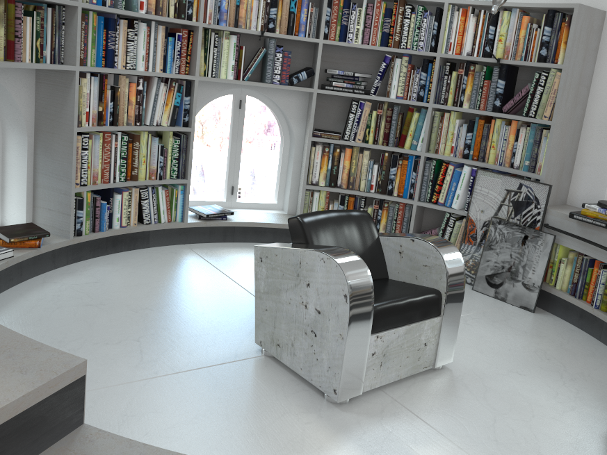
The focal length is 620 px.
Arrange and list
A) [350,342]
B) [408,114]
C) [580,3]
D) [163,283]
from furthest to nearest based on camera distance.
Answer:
1. [408,114]
2. [580,3]
3. [163,283]
4. [350,342]

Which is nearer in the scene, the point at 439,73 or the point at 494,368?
the point at 494,368

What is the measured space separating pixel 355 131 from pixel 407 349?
235 cm

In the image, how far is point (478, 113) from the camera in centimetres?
449

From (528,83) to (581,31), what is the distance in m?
0.48

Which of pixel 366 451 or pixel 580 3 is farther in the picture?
pixel 580 3

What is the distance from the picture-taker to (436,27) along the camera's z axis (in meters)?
4.57

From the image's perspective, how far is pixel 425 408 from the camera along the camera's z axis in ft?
9.28

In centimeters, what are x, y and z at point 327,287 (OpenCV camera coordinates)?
(10, 26, 272)

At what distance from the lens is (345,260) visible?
8.85 ft

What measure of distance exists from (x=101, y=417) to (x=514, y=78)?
3590mm

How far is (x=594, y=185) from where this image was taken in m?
4.26

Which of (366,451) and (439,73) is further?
(439,73)

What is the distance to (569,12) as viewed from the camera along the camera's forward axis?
13.7 feet

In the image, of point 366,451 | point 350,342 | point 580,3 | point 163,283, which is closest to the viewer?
point 366,451

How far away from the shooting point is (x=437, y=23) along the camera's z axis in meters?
4.56

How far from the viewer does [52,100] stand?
390 cm

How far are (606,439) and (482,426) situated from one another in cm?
56

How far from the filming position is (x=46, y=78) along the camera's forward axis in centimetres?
389

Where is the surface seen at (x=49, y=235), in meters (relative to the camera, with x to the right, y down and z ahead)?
(-1.58, 0.05, 3.88)

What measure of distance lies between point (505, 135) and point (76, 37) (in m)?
2.97

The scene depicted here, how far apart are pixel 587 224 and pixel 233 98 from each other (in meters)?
17.0

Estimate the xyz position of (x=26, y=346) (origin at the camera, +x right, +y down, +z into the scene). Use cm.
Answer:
(-69, 29, 156)
